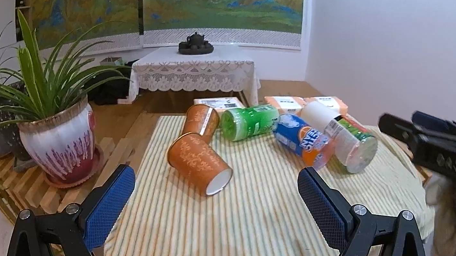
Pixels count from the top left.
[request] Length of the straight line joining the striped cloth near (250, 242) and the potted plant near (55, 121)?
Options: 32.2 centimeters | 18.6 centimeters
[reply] 32.2 centimeters
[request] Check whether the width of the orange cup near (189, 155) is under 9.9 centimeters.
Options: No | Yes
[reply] Yes
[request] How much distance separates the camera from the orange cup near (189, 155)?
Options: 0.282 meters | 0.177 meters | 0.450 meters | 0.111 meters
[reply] 0.282 meters
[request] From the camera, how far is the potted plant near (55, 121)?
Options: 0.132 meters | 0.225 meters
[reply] 0.225 meters
